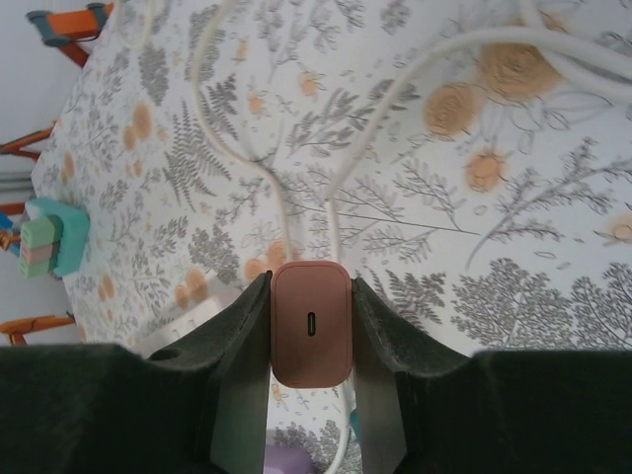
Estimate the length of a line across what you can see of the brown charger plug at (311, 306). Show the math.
Real span: about 4.0 cm
Opposite edges: (311, 261), (311, 387)
Span in the image = 387 - 261 = 126 px
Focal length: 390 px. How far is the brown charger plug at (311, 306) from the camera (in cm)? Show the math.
Depth = focal length * real span / span in the image = 390 * 4.0 / 126 = 12.4 cm
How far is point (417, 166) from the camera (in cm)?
23.1
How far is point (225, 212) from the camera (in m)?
0.364
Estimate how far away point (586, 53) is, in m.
0.164
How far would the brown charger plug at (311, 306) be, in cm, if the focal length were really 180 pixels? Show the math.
Depth = focal length * real span / span in the image = 180 * 4.0 / 126 = 5.7 cm
